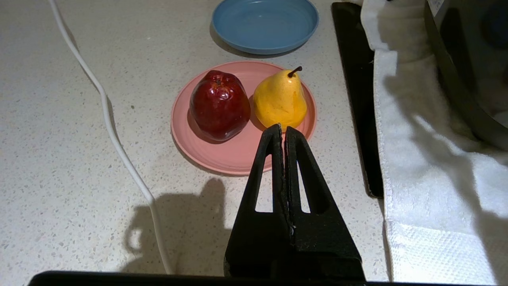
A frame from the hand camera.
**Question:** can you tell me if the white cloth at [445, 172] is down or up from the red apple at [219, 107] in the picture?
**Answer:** down

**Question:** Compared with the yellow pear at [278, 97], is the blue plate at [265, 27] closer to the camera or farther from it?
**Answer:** farther

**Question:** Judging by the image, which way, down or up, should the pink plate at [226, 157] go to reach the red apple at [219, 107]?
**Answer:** up

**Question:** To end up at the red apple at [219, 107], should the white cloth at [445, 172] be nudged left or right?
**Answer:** left

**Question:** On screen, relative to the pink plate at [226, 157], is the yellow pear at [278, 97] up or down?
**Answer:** up

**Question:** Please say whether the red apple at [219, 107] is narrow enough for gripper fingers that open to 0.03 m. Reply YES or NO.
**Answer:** NO

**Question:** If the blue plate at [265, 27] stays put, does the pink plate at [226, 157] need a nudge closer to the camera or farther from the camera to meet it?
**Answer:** farther

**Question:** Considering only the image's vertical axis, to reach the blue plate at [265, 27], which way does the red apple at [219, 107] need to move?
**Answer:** up

